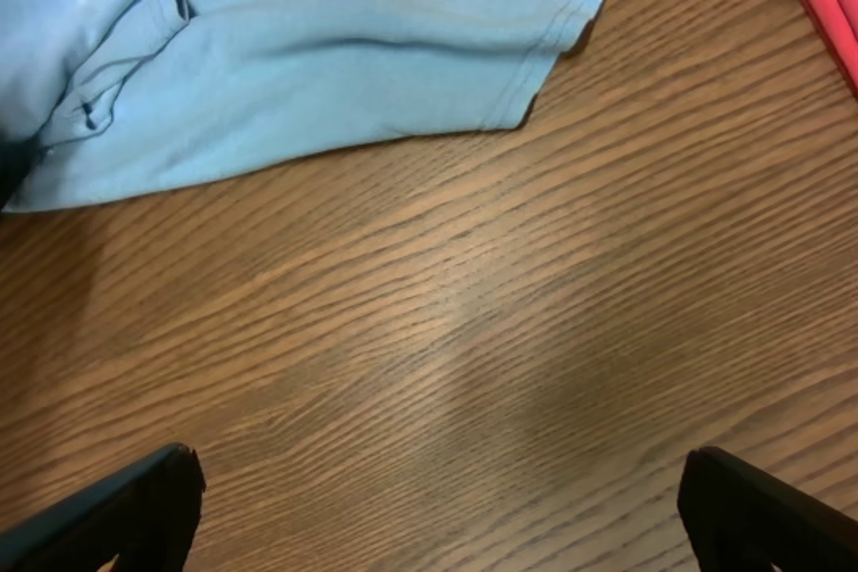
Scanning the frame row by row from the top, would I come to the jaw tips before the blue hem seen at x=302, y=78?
no
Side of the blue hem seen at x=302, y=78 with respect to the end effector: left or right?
left
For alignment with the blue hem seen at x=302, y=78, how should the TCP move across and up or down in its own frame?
7.7 cm to the left, then 5.7 cm up
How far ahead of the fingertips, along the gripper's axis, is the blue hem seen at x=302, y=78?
about 22.9 cm
